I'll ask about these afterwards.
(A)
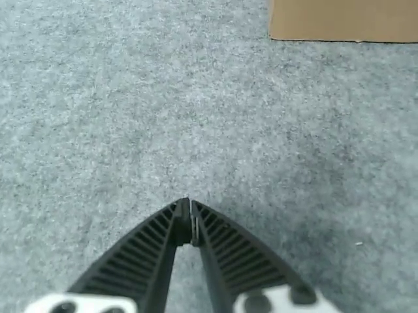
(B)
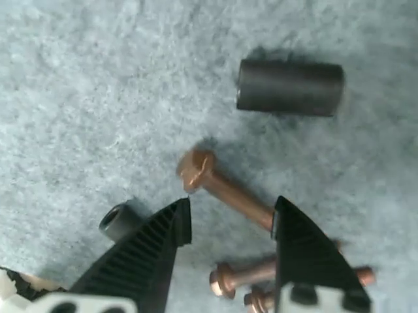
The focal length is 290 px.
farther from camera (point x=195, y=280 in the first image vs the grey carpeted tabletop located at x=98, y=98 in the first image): grey carpeted tabletop located at x=98, y=98 in the first image
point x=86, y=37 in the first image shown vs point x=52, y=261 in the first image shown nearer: point x=52, y=261 in the first image shown
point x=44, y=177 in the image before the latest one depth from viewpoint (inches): 7.3
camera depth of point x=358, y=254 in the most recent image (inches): 6.2
